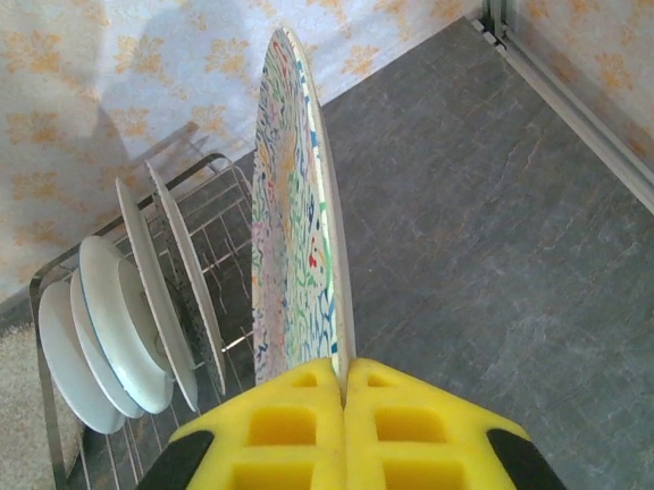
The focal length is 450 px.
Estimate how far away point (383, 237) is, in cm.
55.0
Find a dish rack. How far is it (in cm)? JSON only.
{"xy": [114, 461], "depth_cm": 55.3}
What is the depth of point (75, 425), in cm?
56.2
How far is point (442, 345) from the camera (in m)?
0.486
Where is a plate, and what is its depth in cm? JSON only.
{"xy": [175, 343], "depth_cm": 37.5}
